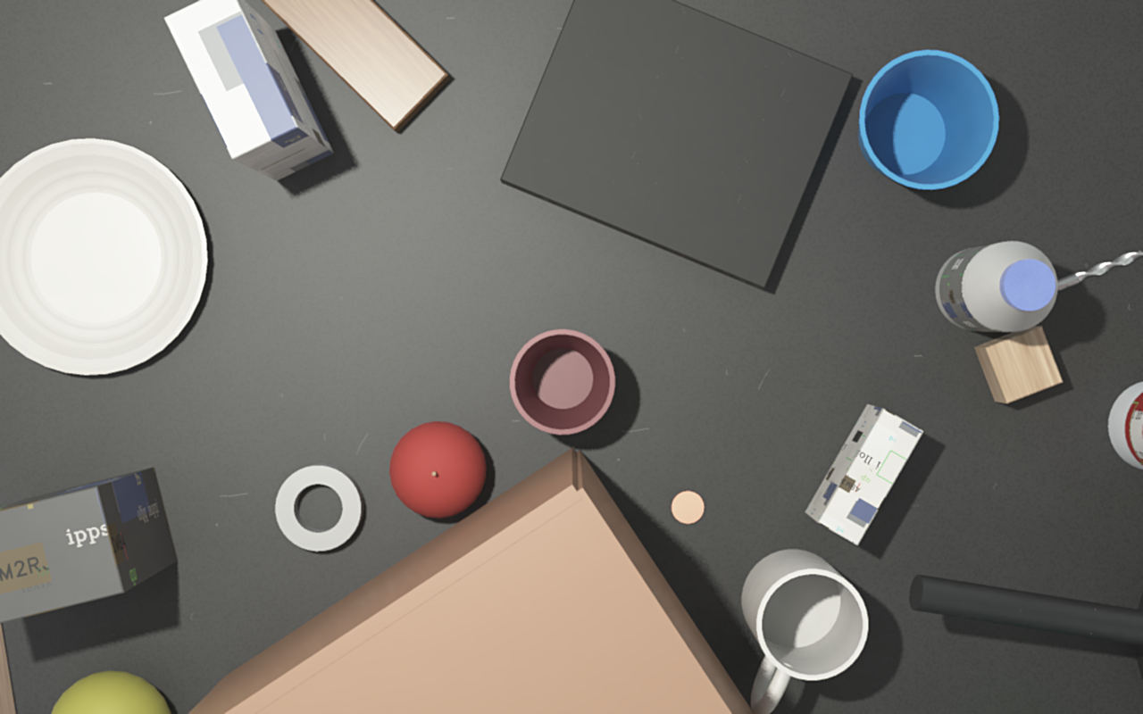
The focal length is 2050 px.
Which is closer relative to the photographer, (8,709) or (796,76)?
(796,76)

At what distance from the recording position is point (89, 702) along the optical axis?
1290 mm

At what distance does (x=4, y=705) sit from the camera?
2.016 metres

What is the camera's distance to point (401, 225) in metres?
1.351

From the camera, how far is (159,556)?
4.276 ft

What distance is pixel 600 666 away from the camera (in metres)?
1.043

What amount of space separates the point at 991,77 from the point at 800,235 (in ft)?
0.535

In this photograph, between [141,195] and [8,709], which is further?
[8,709]

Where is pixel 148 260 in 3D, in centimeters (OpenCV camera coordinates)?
(-27.8, -6.4, 134.7)

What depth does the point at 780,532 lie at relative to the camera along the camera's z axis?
1354 mm

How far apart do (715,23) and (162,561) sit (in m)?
0.494

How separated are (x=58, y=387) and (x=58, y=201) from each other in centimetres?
12.3

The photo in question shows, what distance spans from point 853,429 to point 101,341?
496mm

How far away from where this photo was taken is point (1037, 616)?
4.078ft

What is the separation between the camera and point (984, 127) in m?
1.269

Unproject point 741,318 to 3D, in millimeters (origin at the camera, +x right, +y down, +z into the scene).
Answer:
(112, -26, 1352)

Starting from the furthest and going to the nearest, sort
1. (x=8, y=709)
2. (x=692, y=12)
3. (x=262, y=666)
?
1. (x=8, y=709)
2. (x=692, y=12)
3. (x=262, y=666)
